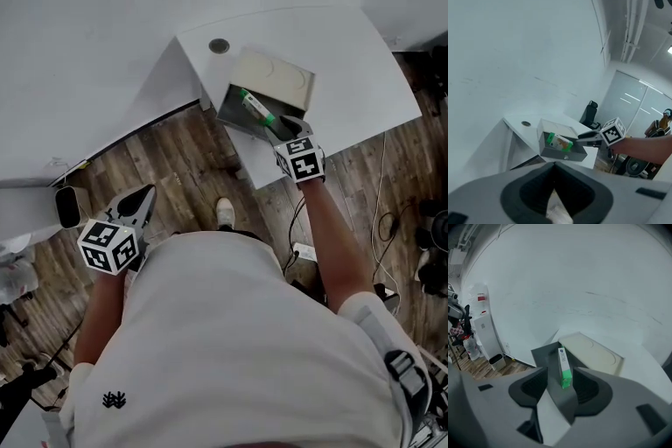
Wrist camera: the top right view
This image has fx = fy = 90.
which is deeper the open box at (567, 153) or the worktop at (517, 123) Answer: the worktop
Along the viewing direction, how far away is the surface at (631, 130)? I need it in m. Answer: 2.298 m.
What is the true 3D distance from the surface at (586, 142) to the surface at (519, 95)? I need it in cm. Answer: 47.0 cm or so.
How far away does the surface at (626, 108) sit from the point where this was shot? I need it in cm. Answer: Somewhere near 237.1 cm.
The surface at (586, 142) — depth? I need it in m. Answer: That's 0.372 m.
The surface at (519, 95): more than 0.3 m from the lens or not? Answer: yes
